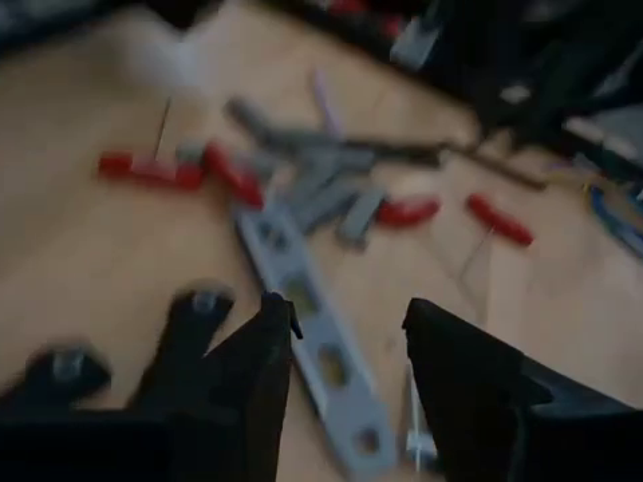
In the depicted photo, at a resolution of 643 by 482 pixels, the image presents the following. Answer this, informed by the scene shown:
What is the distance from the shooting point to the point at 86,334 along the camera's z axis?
0.792 feet

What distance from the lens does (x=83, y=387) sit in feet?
0.69

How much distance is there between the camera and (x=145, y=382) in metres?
0.23

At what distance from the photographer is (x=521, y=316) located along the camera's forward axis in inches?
14.94

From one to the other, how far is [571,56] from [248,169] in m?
0.25

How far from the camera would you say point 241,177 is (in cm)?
33.8

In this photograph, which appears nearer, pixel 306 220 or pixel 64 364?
pixel 64 364

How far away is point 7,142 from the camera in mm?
313

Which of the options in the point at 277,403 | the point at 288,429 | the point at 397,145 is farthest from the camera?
the point at 397,145

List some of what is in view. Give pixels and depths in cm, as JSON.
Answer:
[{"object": "silver flat bar", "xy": [304, 322], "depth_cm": 28.9}]

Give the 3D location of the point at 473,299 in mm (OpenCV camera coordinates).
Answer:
(129, 50, 373)

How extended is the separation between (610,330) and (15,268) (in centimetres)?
48.4

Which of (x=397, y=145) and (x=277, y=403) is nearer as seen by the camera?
(x=277, y=403)

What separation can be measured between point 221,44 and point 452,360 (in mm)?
538

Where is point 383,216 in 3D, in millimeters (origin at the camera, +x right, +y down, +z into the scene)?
(56, -22, 395)

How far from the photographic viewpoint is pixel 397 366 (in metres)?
0.30

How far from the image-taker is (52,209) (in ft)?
0.95

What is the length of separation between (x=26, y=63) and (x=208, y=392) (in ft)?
1.46
